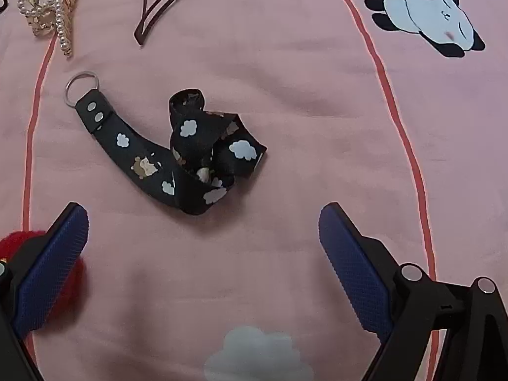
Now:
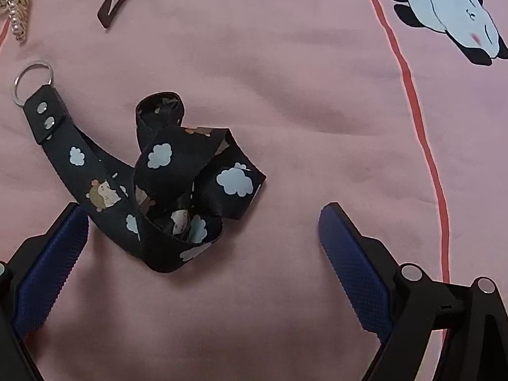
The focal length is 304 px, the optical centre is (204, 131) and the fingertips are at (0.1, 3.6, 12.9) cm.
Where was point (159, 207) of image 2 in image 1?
[188, 166]
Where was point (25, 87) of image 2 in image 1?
[75, 92]
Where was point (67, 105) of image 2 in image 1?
[112, 104]
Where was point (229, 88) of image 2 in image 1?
[238, 86]
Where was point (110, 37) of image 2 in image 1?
[144, 52]
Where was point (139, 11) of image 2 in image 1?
[166, 30]
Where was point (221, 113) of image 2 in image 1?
[232, 104]
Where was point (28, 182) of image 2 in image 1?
[81, 164]
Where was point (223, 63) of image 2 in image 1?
[233, 67]
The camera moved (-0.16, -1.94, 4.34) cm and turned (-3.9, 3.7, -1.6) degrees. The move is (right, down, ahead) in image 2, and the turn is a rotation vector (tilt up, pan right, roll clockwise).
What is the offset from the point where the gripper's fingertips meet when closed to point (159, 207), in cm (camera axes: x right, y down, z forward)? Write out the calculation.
In image 1: (188, 166)
Lens distortion: small
Corrected for the turn = (188, 166) rotated by (3.9, -3.7, 1.6) degrees = (168, 145)
Parallax in y = 145 - 207 = -62 px
Pixels from centre = 145 - 131 = 14 px
Depth = (focal length × move down - pixels from centre × move ahead) / parallax = (304 × (-1.94) - 14 × 4.34) / (-62) = (-589.76 - 60.76) / (-62) = -650.52 / (-62) = 10.5 cm
Right of the camera = (x - centre x) × depth / focal length = (159 - 204) × 10.5 / 304 = -1.6 cm
Down from the camera = (y - centre y) × depth / focal length = (207 - 131) × 10.5 / 304 = 2.6 cm
From the fingertips = (right, down, depth) - fingertips = (-1.6, 2.6, 10.5) - (0.1, 3.6, 12.9) = (-1.7, -1.0, -2.4) cm
If I closed now, would that point be between the fingertips? maybe
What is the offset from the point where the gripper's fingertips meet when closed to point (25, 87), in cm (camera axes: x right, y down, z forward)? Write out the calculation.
In image 1: (75, 92)
Lens distortion: too large to triangulate
Depth ≈ 15.3 cm
Right of the camera ≈ -10.4 cm
Down from the camera ≈ -2.5 cm
From the fingertips = (right, down, depth) - fingertips = (-10.4, -2.5, 15.3) - (0.1, 3.6, 12.9) = (-10.5, -6.1, 2.4) cm
If I closed now, would that point be between the fingertips? no
